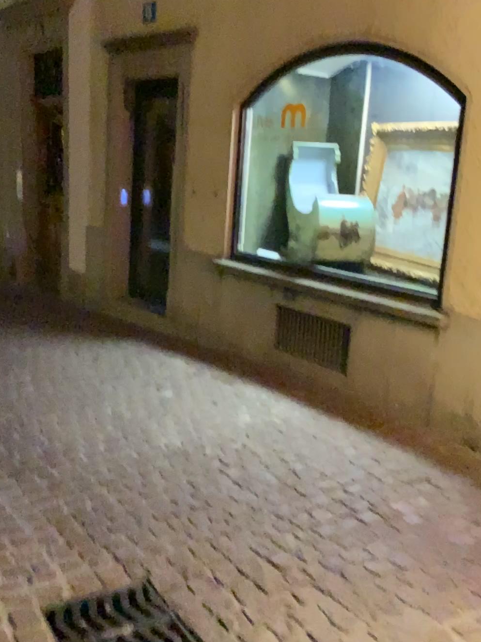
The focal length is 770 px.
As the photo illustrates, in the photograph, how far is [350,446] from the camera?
414 cm

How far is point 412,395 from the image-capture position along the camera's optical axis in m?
4.38

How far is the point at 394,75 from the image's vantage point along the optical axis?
195 inches

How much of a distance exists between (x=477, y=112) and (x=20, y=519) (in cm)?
288

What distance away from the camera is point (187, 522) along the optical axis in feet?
10.5

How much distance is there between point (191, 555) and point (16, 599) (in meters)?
0.67

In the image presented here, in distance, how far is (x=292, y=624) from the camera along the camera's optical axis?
2.52m

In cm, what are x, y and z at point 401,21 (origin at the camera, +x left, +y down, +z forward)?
(-88, -164, 421)

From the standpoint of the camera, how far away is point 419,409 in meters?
4.34

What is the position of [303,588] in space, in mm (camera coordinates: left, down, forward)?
(-217, 925, 2744)

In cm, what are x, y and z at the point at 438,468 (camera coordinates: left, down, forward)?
(-97, 73, 392)

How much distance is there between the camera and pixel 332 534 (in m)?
3.16

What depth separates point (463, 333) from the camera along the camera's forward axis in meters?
4.09

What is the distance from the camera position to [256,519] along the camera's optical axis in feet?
10.7
